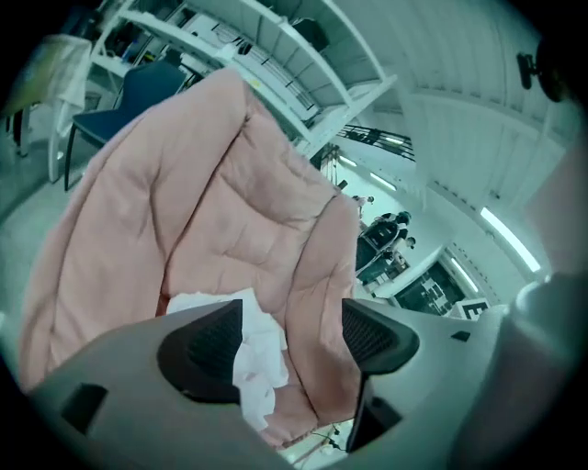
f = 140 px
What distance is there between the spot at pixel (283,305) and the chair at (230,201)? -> approximately 34 centimeters
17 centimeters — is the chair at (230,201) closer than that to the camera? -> no
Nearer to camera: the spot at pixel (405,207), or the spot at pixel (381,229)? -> the spot at pixel (381,229)
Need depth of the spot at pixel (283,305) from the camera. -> approximately 40 centimeters
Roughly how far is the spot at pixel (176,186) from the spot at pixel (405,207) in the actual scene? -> approximately 434 centimeters
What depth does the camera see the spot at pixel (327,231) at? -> approximately 45 centimeters
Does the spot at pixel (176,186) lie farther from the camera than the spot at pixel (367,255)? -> no
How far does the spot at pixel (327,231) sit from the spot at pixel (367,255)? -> approximately 119 centimeters
